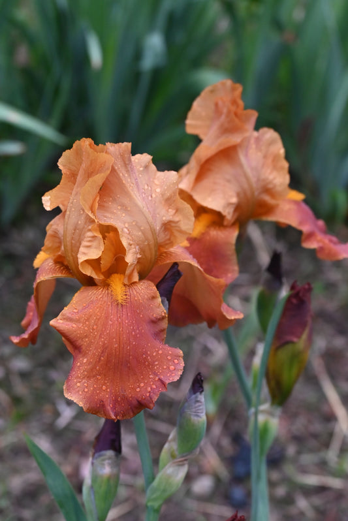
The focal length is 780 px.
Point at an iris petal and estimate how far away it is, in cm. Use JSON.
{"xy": [117, 348], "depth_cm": 35.9}
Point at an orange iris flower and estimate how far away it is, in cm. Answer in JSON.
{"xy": [119, 276], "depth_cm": 39.4}
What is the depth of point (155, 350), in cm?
36.4
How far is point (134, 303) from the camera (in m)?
0.373
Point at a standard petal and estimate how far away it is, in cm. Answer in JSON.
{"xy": [142, 208], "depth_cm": 39.1}
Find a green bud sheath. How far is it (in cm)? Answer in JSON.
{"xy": [290, 345], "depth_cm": 46.9}
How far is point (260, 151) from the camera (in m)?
0.482
